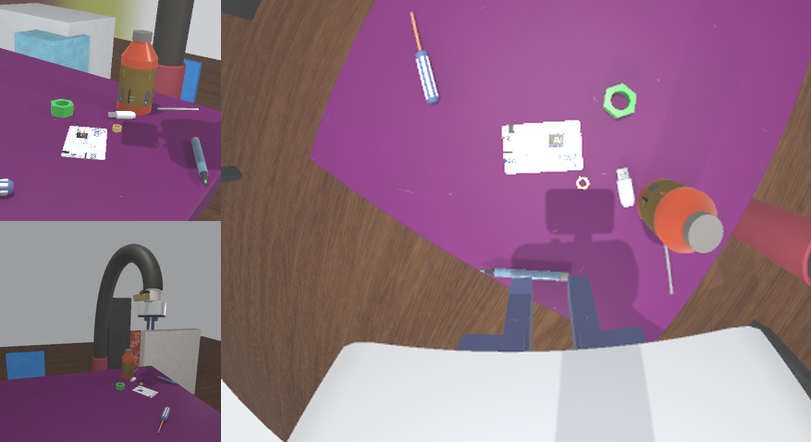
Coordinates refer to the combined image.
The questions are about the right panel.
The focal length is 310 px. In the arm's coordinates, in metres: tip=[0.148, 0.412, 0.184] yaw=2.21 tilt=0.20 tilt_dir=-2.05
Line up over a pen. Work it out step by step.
Pen: at (533, 274)
Where the gripper would land: (564, 194)
Error right in the picture: about -0.037 m
Error up in the picture: about -0.091 m
Picture right, in the arm's axes = (cos(yaw), sin(yaw)) = (cos(2.21), sin(2.21)) = (-0.597, 0.803)
Picture up, in the arm's axes = (-sin(yaw), cos(yaw)) = (-0.803, -0.597)
Move = error right * picture right + error up * picture up = -0.037 * (-0.597, 0.803) + (-0.091) * (-0.803, -0.597) = (0.095, 0.025) m
New position = tip + move = (0.148, 0.412) + (0.095, 0.025) = (0.243, 0.437) m
Distance to move = sqrt(0.095^2 + 0.025^2) = 0.098 m
Lined up before the move (within 0.02 m)? 0.098 >= 0.02, so no
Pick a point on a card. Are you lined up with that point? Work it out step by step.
Card: at (542, 146)
Where the gripper would land: (564, 194)
Error right in the picture: about -0.022 m
Error up in the picture: about 0.054 m
Picture right, in the arm's axes = (cos(yaw), sin(yaw)) = (cos(2.21), sin(2.21)) = (-0.597, 0.803)
Picture up, in the arm's axes = (-sin(yaw), cos(yaw)) = (-0.803, -0.597)
Move = error right * picture right + error up * picture up = -0.022 * (-0.597, 0.803) + 0.054 * (-0.803, -0.597) = (-0.030, -0.050) m
New position = tip + move = (0.148, 0.412) + (-0.030, -0.050) = (0.118, 0.362) m
Distance to move = sqrt((-0.030)^2 + (-0.050)^2) = 0.058 m
Lined up (within 0.02 m)? 0.058 >= 0.02, so no
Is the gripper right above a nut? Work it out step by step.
Nut: at (628, 98)
Where the gripper would land: (564, 194)
Error right in the picture: about 0.072 m
Error up in the picture: about 0.104 m
Picture right, in the arm's axes = (cos(yaw), sin(yaw)) = (cos(2.21), sin(2.21)) = (-0.597, 0.803)
Picture up, in the arm's axes = (-sin(yaw), cos(yaw)) = (-0.803, -0.597)
Move = error right * picture right + error up * picture up = 0.072 * (-0.597, 0.803) + 0.104 * (-0.803, -0.597) = (-0.126, -0.004) m
New position = tip + move = (0.148, 0.412) + (-0.126, -0.004) = (0.022, 0.408) m
Distance to move = sqrt((-0.126)^2 + (-0.004)^2) = 0.126 m
Lined up (within 0.02 m)? 0.126 >= 0.02, so no
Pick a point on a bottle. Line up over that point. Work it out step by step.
Bottle: at (679, 216)
Where the gripper would land: (564, 194)
Error right in the picture: about 0.096 m
Error up in the picture: about -0.004 m
Picture right, in the arm's axes = (cos(yaw), sin(yaw)) = (cos(2.21), sin(2.21)) = (-0.597, 0.803)
Picture up, in the arm's axes = (-sin(yaw), cos(yaw)) = (-0.803, -0.597)
Move = error right * picture right + error up * picture up = 0.096 * (-0.597, 0.803) + (-0.004) * (-0.803, -0.597) = (-0.054, 0.079) m
New position = tip + move = (0.148, 0.412) + (-0.054, 0.079) = (0.094, 0.491) m
Distance to move = sqrt((-0.054)^2 + 0.079^2) = 0.096 m
Lined up before the move (within 0.02 m)? 0.096 >= 0.02, so no
